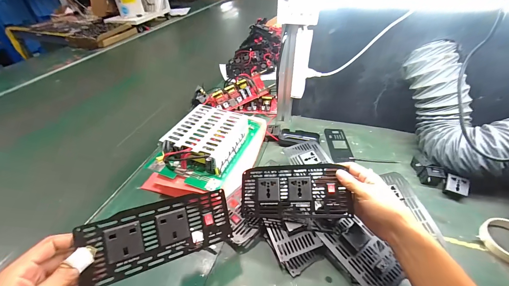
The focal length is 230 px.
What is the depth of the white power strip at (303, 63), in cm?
61.8
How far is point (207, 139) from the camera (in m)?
0.517
